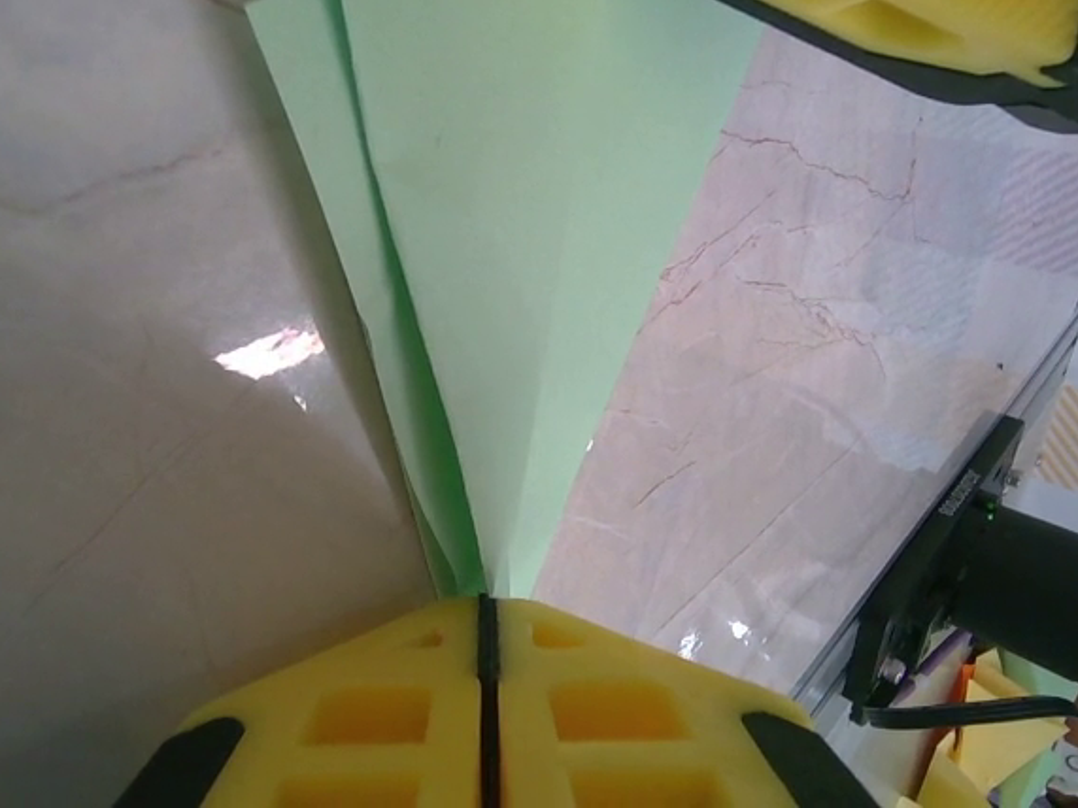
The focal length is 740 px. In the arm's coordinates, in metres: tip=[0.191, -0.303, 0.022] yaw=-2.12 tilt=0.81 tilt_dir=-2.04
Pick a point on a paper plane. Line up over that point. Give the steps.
Paper plane: pixel (512, 223)
Where the gripper would land: (451, 612)
Offset right in the picture ≈ 0.009 m
Offset up in the picture ≈ 0.050 m
Picture right, in the arm's axes = (cos(yaw), sin(yaw)) = (cos(-2.12), sin(-2.12)) = (-0.522, -0.853)
Picture up, in the arm's axes = (-sin(yaw), cos(yaw)) = (0.853, -0.522)
Move = offset right · picture right + offset up · picture up = 0.009 · (-0.522, -0.853) + 0.050 · (0.853, -0.522) = (0.038, -0.034) m
New position = tip + move = (0.191, -0.303) + (0.038, -0.034) = (0.229, -0.337) m
Length of the move = √(0.038² + (-0.034)²) = 0.051 m
Already lined up (within 0.02 m)? 0.051 ≥ 0.02, so no
